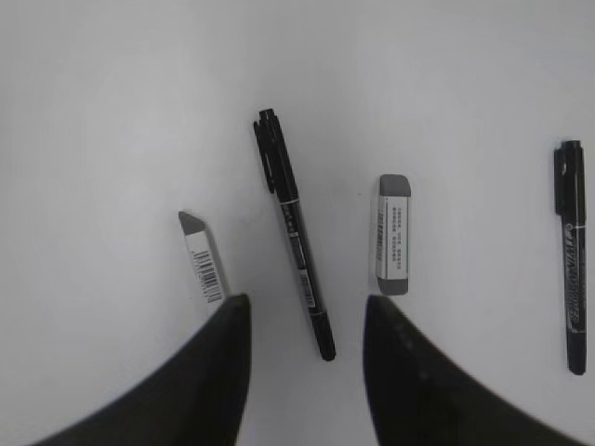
<question>Would you say the point at [537, 69] or the wedge-ended eraser at [203, 268] is farther from the camera?</question>
<answer>the point at [537, 69]</answer>
<question>distance from the wedge-ended eraser at [203, 268] to the point at [39, 114] in cm? Round it.</question>
<answer>11 cm</answer>
<question>What depth would a depth sensor at the camera report for the rectangular eraser at [392, 235] in cm? Round it.</question>
<answer>25 cm</answer>
